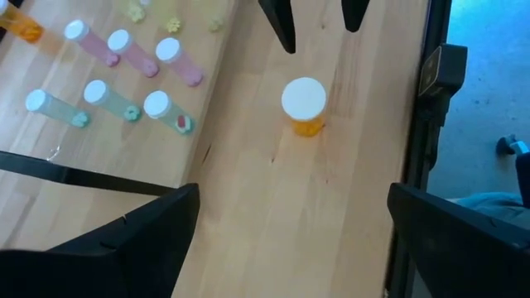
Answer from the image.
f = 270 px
- Give the horizontal direction the pink bottle at x=122, y=44 has to move in to be centred in the image.
- right
- In the camera's frame, what displacement brings the pink bottle at x=122, y=44 to where the orange bottle at x=19, y=24 is? Give left/right, up/down and forward/back.
- left 264 mm, up 99 mm, forward 163 mm
- So to get the white-capped green medicine bottle at x=43, y=103 to the orange bottle at x=19, y=24, are we moving it closer to the camera or farther from the camera?
- farther
- For the white cap at x=304, y=91 to end up at the pink bottle at x=122, y=44, does it shift right or left?
- left
- would the orange bottle at x=19, y=24 travel farther from the camera or closer to it on its way to the white cap at x=304, y=91?
- closer
